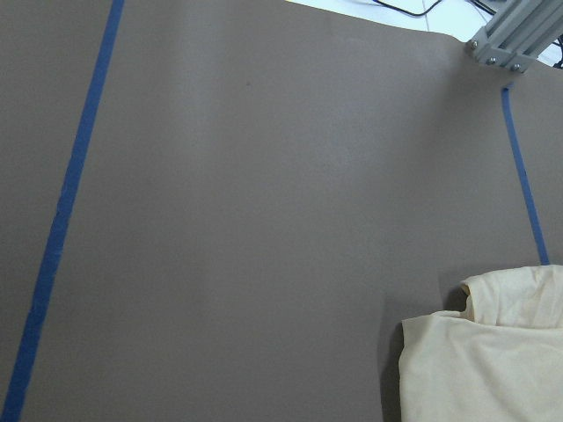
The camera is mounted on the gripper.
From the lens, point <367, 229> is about 33.2 cm away.
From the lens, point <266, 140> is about 33.9 cm away.
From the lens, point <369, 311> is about 30.4 cm away.
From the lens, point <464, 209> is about 36.6 cm away.
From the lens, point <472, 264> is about 34.5 cm away.
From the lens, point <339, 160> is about 35.1 cm away.
